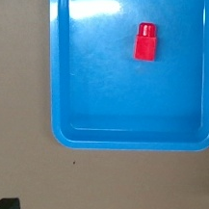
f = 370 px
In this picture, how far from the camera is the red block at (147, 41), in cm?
55.7
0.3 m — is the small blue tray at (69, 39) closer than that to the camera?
No.
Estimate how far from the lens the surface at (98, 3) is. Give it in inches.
23.2
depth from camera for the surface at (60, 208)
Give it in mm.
661
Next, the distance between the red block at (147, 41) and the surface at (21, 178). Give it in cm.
31.5
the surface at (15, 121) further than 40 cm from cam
Yes.
